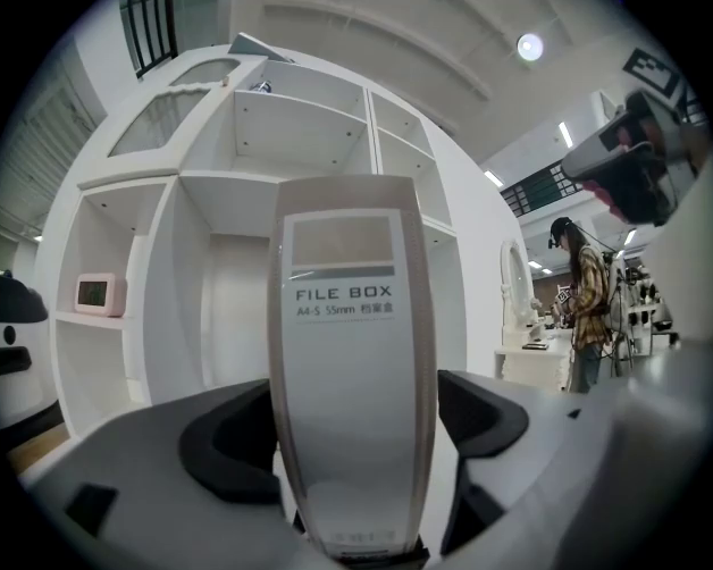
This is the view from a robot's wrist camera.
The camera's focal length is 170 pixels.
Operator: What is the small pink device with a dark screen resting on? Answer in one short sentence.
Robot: It is resting on a shelf of the white cabinet.
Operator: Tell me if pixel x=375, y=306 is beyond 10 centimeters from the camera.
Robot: No
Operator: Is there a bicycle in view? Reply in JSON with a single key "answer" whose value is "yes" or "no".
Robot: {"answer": "no"}
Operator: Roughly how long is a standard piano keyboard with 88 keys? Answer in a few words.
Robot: About 1.2 metres
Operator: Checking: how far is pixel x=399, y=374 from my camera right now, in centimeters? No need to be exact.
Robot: 7 centimeters
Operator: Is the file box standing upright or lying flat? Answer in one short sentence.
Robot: The file box is upright.
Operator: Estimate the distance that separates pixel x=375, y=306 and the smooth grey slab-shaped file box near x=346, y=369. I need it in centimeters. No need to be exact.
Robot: 3 centimeters
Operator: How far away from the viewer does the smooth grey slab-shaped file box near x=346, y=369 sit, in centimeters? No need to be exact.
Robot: 7 centimeters
